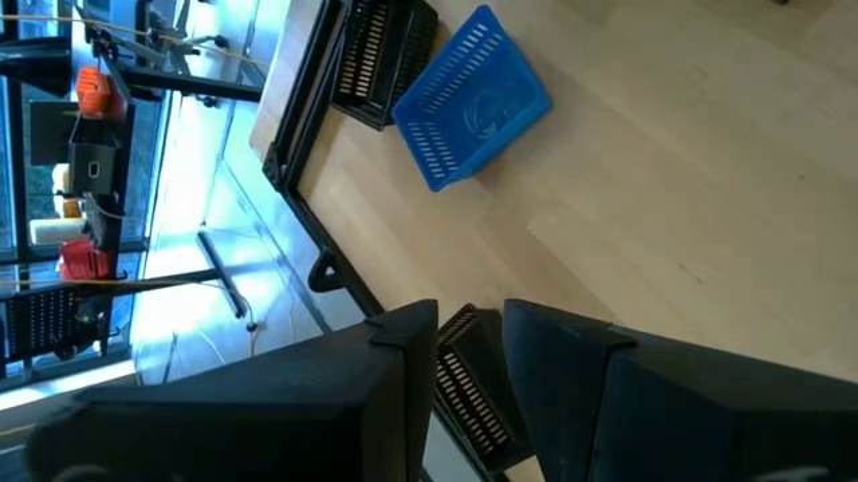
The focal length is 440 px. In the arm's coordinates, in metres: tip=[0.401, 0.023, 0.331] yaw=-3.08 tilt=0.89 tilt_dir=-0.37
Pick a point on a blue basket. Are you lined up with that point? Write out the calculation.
Blue basket: pixel (475, 101)
Where the gripper would land, going straight down: (768, 266)
Offset right in the image: about -0.261 m
Offset up in the image: about 0.176 m
Image right, in the arm's axes = (cos(yaw), sin(yaw)) = (cos(-3.08), sin(-3.08)) = (-0.998, -0.062)
Image up, in the arm's axes = (-sin(yaw), cos(yaw)) = (0.062, -0.998)
Move = offset right * image right + offset up * image up = -0.261 * (-0.998, -0.062) + 0.176 * (0.062, -0.998) = (0.271, -0.159) m
New position = tip + move = (0.401, 0.023) + (0.271, -0.159) = (0.672, -0.136) m
Distance to move = sqrt(0.271^2 + (-0.159)^2) = 0.314 m
Lined up (within 0.02 m)? 0.314 >= 0.02, so no
